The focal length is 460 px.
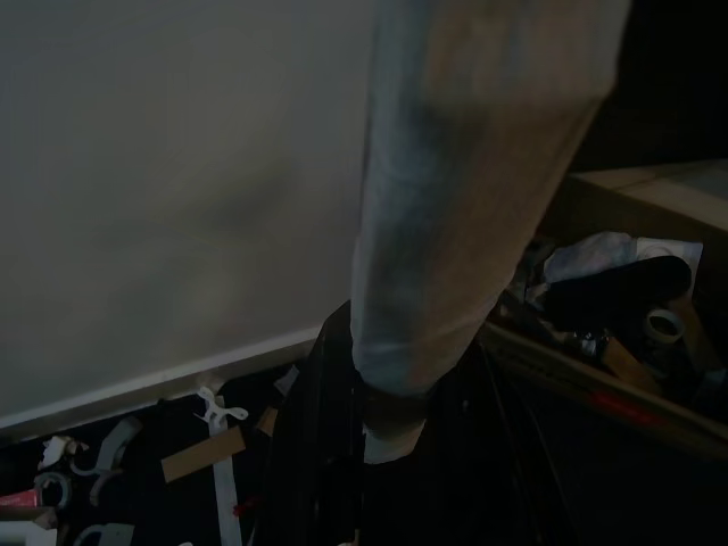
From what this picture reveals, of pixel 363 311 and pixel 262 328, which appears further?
pixel 262 328

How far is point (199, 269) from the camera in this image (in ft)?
1.417

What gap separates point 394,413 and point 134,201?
320 millimetres

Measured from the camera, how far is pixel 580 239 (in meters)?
0.697

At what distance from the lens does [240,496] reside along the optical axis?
2.023 ft

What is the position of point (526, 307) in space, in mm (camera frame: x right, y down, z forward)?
(235, 52, 667)

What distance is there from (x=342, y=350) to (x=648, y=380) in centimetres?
63.5

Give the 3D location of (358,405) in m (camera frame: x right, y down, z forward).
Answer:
(-0.001, 0.020, 0.070)

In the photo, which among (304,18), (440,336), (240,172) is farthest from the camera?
(240,172)

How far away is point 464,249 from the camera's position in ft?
0.225

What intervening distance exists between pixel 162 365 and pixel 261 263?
25.8 cm

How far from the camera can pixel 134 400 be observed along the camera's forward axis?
639mm

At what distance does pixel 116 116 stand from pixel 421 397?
0.906 ft

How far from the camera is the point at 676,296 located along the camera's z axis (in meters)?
0.569

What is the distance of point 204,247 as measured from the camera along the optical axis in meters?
0.405

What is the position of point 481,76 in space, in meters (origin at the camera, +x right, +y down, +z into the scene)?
(0.012, -0.020, 0.048)

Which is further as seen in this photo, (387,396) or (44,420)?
(44,420)

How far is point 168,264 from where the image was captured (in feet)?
1.355

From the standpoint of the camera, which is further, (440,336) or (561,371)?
(561,371)

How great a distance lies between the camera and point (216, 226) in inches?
15.15

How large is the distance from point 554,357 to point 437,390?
554 millimetres

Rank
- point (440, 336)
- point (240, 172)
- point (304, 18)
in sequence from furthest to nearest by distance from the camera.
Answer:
point (240, 172)
point (304, 18)
point (440, 336)
